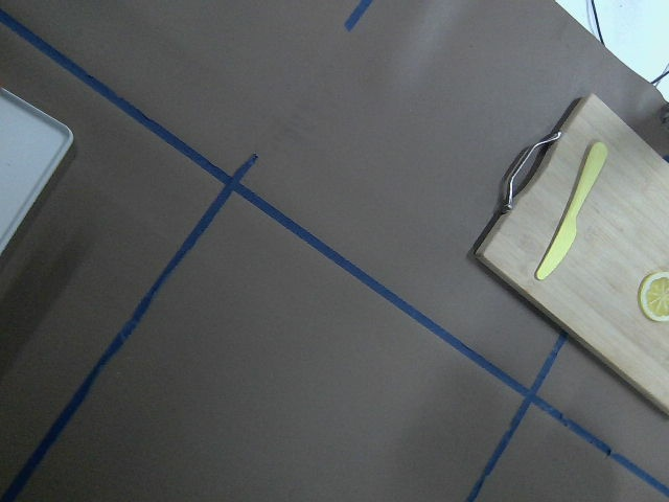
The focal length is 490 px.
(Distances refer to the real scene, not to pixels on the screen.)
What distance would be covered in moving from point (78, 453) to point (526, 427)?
0.464 m

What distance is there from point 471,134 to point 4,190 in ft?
1.550

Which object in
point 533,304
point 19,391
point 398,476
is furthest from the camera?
point 533,304

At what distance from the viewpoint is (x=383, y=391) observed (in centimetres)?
51.5

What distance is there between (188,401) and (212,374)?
0.109 ft

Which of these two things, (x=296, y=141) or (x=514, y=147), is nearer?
(x=296, y=141)

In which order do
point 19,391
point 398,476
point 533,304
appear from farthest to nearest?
1. point 533,304
2. point 398,476
3. point 19,391

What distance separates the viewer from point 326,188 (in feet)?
1.665

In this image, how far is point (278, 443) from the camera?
1.608 feet

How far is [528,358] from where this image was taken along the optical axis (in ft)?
1.807

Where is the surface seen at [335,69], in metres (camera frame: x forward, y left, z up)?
(0.512, 0.000, 0.194)

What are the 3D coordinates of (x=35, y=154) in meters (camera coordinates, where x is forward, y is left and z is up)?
(0.449, 0.278, 0.092)

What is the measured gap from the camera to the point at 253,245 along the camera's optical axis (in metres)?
0.490

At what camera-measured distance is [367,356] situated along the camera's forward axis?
51.2 cm

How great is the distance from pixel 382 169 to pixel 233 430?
307mm

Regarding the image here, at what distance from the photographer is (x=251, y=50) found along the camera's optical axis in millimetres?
494

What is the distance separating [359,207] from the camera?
514mm

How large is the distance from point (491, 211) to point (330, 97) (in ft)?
0.715

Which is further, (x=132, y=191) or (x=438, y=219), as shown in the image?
(x=438, y=219)

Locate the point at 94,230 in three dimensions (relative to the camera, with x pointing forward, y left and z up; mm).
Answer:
(459, 227, 22)

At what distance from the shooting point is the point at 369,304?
1.686ft

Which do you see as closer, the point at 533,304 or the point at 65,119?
the point at 65,119

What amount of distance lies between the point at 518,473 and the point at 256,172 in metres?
0.438
